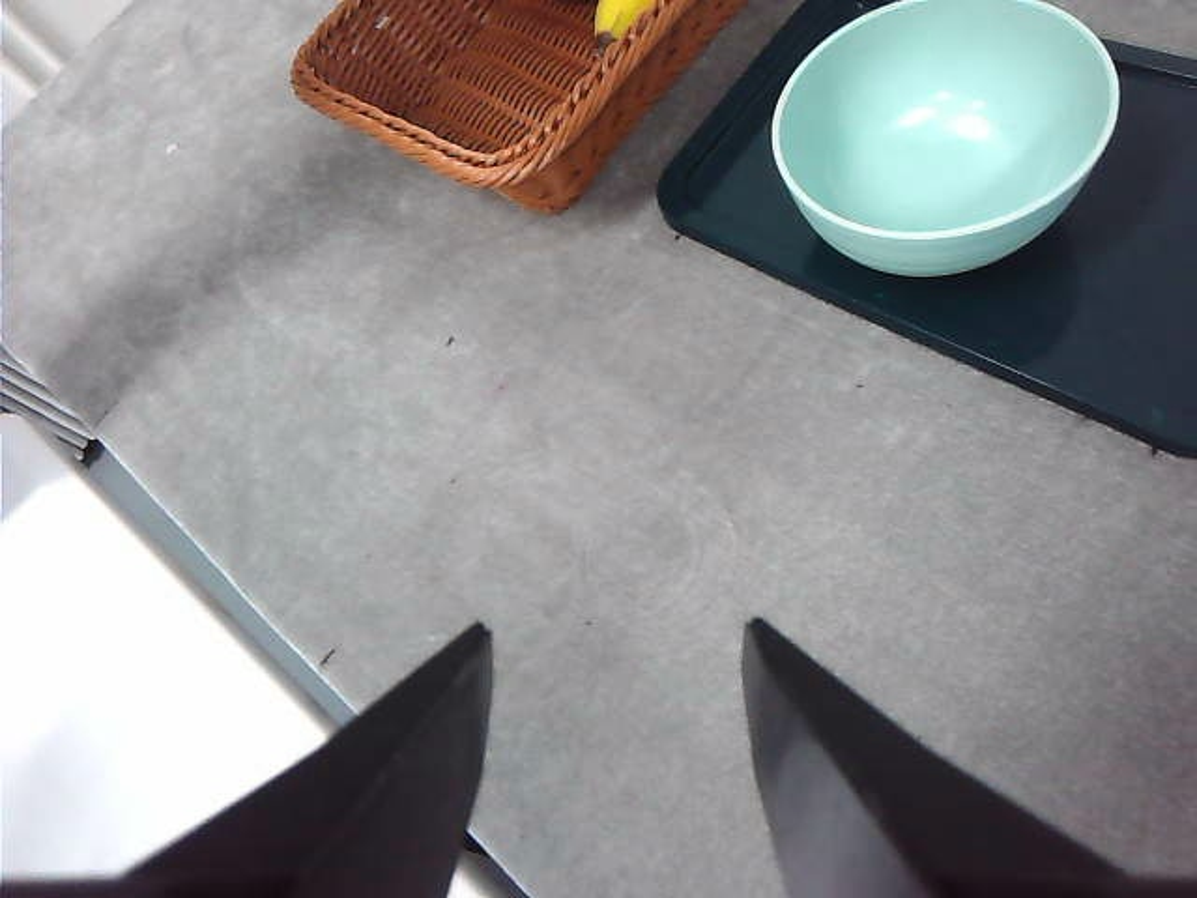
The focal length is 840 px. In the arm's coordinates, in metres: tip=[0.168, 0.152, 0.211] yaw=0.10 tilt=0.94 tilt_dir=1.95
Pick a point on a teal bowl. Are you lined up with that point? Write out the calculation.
Teal bowl: at (941, 130)
Where the gripper would land, going straight down: (813, 811)
Offset right in the image ≈ 0.086 m
Offset up in the image ≈ 0.270 m
Image right, in the arm's axes = (cos(yaw), sin(yaw)) = (cos(0.10), sin(0.10)) = (0.995, 0.100)
Image up, in the arm's axes = (-sin(yaw), cos(yaw)) = (-0.100, 0.995)
Move = offset right × image right + offset up × image up = 0.086 × (0.995, 0.100) + 0.270 × (-0.100, 0.995) = (0.059, 0.277) m
Goal = tip + move = (0.168, 0.152) + (0.059, 0.277) = (0.227, 0.429) m
Distance to move = √(0.059² + 0.277²) = 0.283 m
Lined up (within 0.02 m)? 0.283 ≥ 0.02, so no
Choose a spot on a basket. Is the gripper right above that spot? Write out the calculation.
Basket: at (492, 92)
Where the gripper would land, going straight down: (813, 811)
Offset right in the image ≈ -0.134 m
Offset up in the image ≈ 0.372 m
Image right, in the arm's axes = (cos(yaw), sin(yaw)) = (cos(0.10), sin(0.10)) = (0.995, 0.100)
Image up, in the arm's axes = (-sin(yaw), cos(yaw)) = (-0.100, 0.995)
Move = offset right × image right + offset up × image up = -0.134 × (0.995, 0.100) + 0.372 × (-0.100, 0.995) = (-0.171, 0.357) m
Goal = tip + move = (0.168, 0.152) + (-0.171, 0.357) = (-0.003, 0.509) m
Distance to move = √((-0.171)² + 0.357²) = 0.396 m
Lined up (within 0.02 m)? 0.396 ≥ 0.02, so no
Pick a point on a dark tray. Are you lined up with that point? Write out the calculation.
Dark tray: at (1081, 317)
Where the gripper would land, going straight down: (813, 811)
Offset right in the image ≈ 0.119 m
Offset up in the image ≈ 0.168 m
Image right, in the arm's axes = (cos(yaw), sin(yaw)) = (cos(0.10), sin(0.10)) = (0.995, 0.100)
Image up, in the arm's axes = (-sin(yaw), cos(yaw)) = (-0.100, 0.995)
Move = offset right × image right + offset up × image up = 0.119 × (0.995, 0.100) + 0.168 × (-0.100, 0.995) = (0.102, 0.179) m
Goal = tip + move = (0.168, 0.152) + (0.102, 0.179) = (0.270, 0.331) m
Distance to move = √(0.102² + 0.179²) = 0.206 m
Lined up (within 0.02 m)? 0.206 ≥ 0.02, so no
